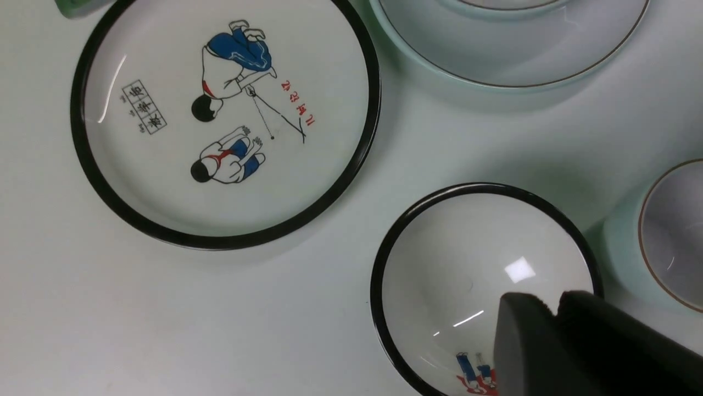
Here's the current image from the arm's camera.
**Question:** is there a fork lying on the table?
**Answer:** no, there's no fork in view.

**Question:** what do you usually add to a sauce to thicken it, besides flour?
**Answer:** cornstarch

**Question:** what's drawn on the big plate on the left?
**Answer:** it has a drawing of two dark-haired figures in white and blue, with some red and black writing.

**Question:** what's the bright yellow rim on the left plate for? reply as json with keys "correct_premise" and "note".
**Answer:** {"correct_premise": false, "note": "the rim of the left plate is black, not yellow, and the photo doesn't show any special purpose for it"}

**Question:** Report the depth value at the black-rimmed bowl at column 466, row 248. Answer in a sentence.
**Answer:** The range from the camera to the black-rimmed bowl at column 466, row 248 is 11.1in.

